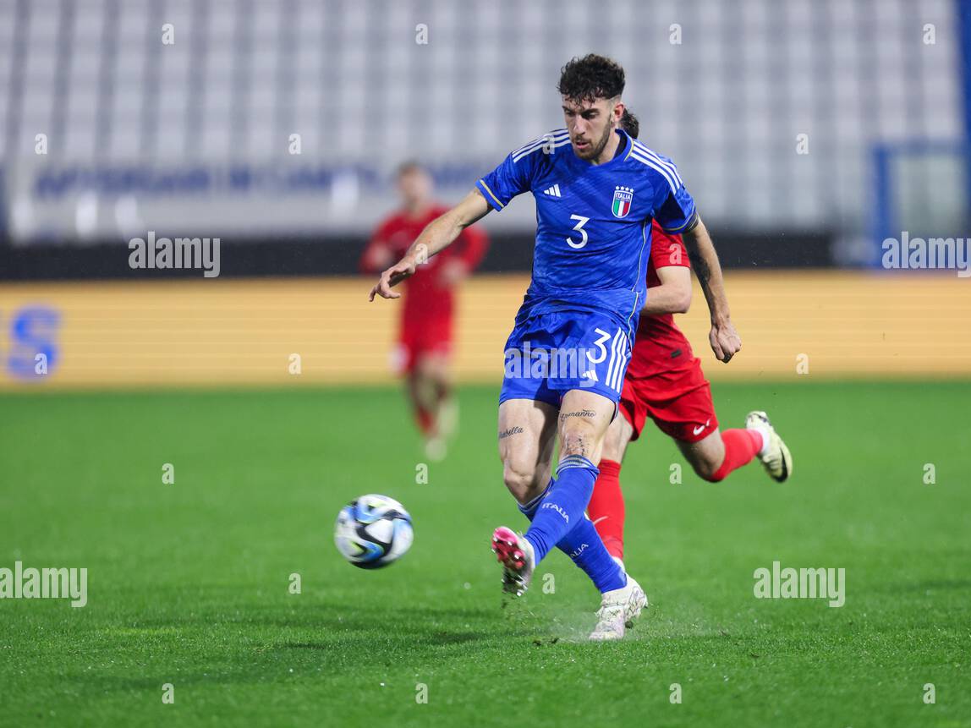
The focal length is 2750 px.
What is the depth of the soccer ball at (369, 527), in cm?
1022.7
